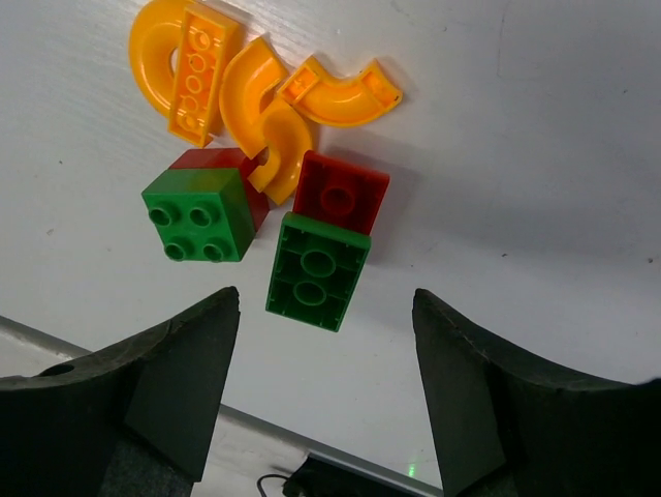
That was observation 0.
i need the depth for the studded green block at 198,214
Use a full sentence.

The distance from the camera to the studded green block at 198,214 is 147 millimeters.

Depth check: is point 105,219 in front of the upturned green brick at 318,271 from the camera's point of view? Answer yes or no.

No

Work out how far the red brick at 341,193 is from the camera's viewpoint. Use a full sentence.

From the lens, the red brick at 341,193 is about 153 millimeters away.

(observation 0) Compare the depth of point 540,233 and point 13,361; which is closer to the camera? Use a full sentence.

Weighing point 540,233 against point 13,361 for camera distance, the nearer is point 540,233.

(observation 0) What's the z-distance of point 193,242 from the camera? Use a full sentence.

The scene depth at point 193,242 is 156 millimeters.

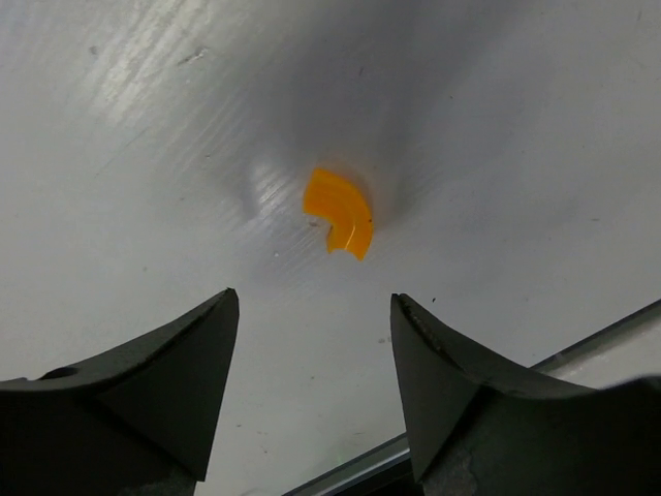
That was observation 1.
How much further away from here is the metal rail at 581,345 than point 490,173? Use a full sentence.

The difference in camera distance, the metal rail at 581,345 minus point 490,173, is 68 millimeters.

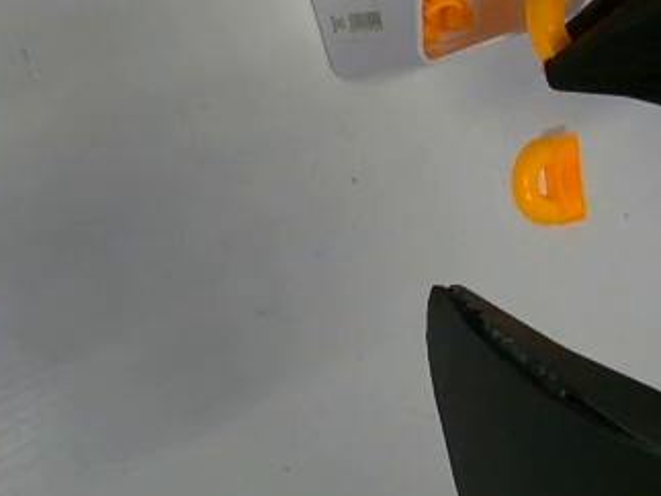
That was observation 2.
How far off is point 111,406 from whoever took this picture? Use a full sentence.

Looking through the camera, point 111,406 is about 345 millimeters away.

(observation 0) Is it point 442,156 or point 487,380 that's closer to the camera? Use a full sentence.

Between point 442,156 and point 487,380, the lens is nearest to point 487,380.

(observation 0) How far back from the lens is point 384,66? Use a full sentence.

The scene depth at point 384,66 is 141 millimeters.

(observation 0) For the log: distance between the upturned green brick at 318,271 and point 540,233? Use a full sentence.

The straight-line distance between the upturned green brick at 318,271 and point 540,233 is 96 millimeters.

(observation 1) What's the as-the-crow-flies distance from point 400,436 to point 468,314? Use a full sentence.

Taking depth into account, point 400,436 and point 468,314 are 123 millimeters apart.

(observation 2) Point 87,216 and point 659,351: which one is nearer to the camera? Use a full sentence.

Checking point 87,216 against point 659,351, the one with less depth is point 87,216.

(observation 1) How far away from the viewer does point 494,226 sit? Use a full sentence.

Looking through the camera, point 494,226 is about 178 millimeters away.

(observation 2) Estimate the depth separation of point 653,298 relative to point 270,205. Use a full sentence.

The depth of point 653,298 exceeds that of point 270,205 by 128 millimeters.

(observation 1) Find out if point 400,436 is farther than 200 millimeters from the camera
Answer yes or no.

Yes

